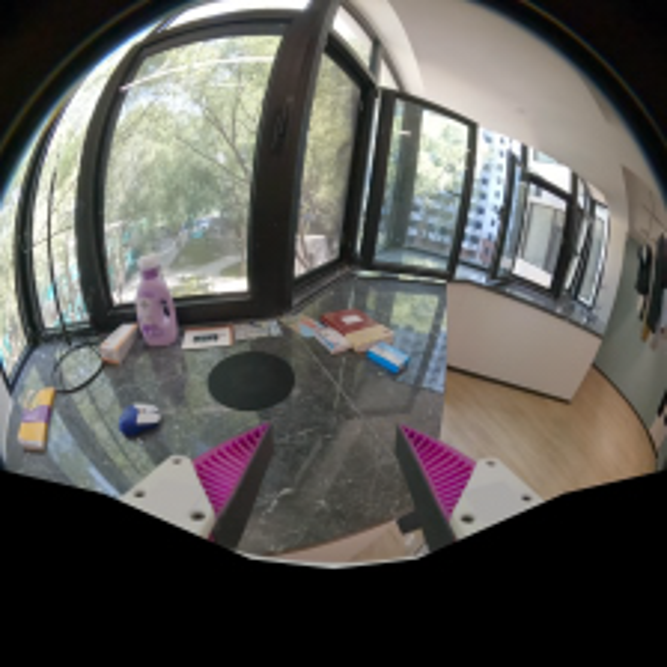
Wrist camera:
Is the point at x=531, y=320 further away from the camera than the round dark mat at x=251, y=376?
yes

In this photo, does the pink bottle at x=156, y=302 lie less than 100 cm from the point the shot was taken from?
yes

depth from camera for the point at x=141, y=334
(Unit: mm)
697 mm

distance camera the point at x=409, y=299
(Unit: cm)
121.7 cm

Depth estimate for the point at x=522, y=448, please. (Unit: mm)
1385 mm

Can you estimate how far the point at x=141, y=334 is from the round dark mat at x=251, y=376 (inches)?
18.2 in

